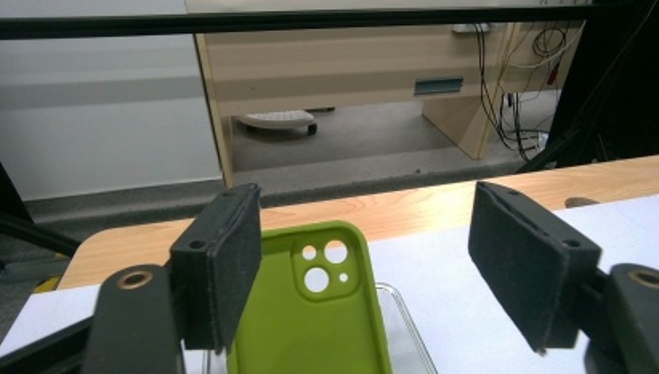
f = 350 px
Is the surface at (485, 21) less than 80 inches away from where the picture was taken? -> Yep.
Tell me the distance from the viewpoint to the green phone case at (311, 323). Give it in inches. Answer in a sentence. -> The z-distance from the camera to the green phone case at (311, 323) is 6.9 inches.
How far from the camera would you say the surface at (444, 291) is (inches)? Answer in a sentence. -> From where the picture was taken, the surface at (444, 291) is about 10.9 inches away.
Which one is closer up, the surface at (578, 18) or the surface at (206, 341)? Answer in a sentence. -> Depth-wise, of the surface at (578, 18) and the surface at (206, 341), the nearer is the surface at (206, 341).
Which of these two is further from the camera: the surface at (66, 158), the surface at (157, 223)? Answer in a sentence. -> Checking the surface at (66, 158) against the surface at (157, 223), the farther from the camera turns out to be the surface at (66, 158).
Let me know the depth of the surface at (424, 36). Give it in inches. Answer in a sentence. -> The photo places the surface at (424, 36) at a depth of 50.9 inches.
